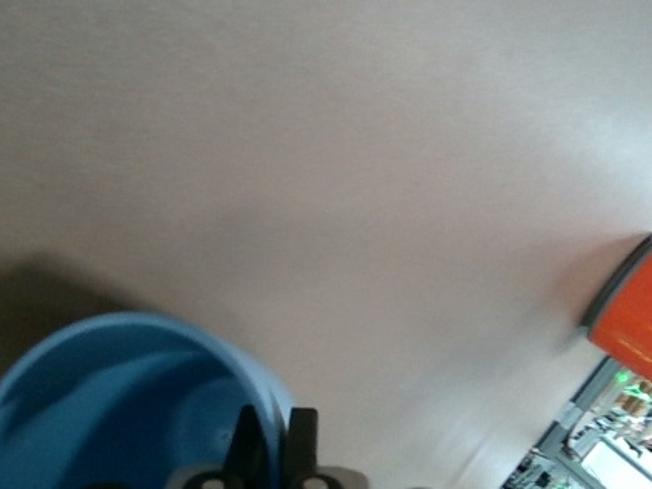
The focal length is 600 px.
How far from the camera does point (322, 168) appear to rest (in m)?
0.221

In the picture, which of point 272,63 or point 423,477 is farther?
point 423,477

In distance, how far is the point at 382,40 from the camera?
8.04 inches

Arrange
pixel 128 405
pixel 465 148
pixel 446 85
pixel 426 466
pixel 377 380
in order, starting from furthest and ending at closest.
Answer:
pixel 426 466, pixel 377 380, pixel 465 148, pixel 446 85, pixel 128 405

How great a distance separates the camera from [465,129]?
0.925 feet

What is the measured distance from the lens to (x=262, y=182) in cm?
20.3

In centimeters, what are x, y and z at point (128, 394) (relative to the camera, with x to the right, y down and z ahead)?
(-6.8, 5.1, 20.3)

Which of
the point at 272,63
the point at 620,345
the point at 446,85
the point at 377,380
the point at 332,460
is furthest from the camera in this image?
the point at 620,345

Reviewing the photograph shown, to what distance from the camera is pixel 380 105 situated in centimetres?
22.5

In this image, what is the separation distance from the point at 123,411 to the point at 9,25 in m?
0.132

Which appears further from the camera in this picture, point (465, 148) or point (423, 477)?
point (423, 477)

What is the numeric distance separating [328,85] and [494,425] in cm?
71.8

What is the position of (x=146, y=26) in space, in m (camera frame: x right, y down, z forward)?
(-0.043, -0.052, 0.141)

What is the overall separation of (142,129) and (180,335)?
6.0 cm

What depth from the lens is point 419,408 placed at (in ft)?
1.638

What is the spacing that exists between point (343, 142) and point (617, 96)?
10.67 inches

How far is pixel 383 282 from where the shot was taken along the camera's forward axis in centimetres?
31.5

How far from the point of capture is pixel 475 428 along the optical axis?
735mm

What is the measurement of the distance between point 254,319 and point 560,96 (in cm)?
21.7

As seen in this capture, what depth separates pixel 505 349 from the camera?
1.967ft

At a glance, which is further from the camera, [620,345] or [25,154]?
[620,345]

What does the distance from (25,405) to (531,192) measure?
32.5cm

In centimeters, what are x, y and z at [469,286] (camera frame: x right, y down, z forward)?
(9.9, 2.9, 41.3)
